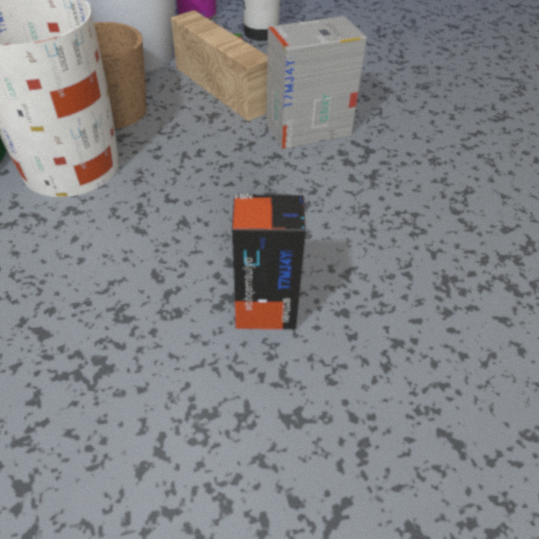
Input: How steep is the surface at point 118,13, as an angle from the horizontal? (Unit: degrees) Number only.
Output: 88
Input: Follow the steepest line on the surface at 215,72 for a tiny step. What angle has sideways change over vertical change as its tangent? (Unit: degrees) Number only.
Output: 0
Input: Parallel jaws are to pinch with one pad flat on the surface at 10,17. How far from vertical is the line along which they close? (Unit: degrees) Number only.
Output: 90
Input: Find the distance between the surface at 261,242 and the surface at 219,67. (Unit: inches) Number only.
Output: 12
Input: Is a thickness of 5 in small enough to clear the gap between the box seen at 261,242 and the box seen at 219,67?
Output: yes
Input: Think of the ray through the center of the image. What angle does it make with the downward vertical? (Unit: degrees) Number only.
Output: 42
